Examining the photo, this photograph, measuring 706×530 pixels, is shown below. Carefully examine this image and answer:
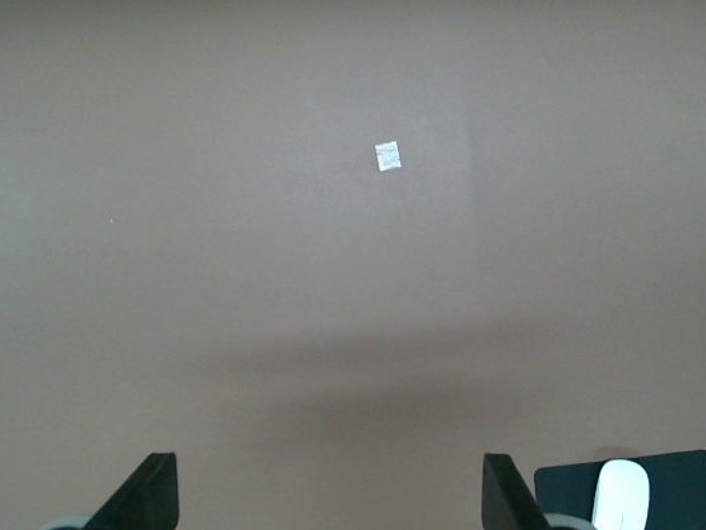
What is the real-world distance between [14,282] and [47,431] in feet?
0.60

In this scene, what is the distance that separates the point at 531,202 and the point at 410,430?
0.976ft

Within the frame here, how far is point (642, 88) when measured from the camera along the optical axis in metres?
0.56

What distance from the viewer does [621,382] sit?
23.13 inches

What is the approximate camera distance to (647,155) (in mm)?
568

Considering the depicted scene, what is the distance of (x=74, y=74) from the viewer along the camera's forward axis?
23.26 inches

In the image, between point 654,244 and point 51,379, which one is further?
point 51,379

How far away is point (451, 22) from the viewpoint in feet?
1.86

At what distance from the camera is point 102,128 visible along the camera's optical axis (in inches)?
23.39

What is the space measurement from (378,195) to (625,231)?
0.924 ft

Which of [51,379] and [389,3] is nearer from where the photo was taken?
[389,3]

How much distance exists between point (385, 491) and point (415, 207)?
1.106 feet

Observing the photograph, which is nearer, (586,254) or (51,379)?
(586,254)

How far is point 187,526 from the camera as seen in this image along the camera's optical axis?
62.4cm

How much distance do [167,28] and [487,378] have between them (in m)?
0.54

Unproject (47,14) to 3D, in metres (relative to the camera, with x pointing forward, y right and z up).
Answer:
(0.587, -0.344, 0.283)

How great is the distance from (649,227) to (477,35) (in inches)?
11.36

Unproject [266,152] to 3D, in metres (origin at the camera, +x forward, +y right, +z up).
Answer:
(0.588, -0.098, 0.127)

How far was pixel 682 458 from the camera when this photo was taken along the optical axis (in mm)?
590

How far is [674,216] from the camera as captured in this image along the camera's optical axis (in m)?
0.57

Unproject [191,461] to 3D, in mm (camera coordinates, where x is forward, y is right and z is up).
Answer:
(617, -193, -235)
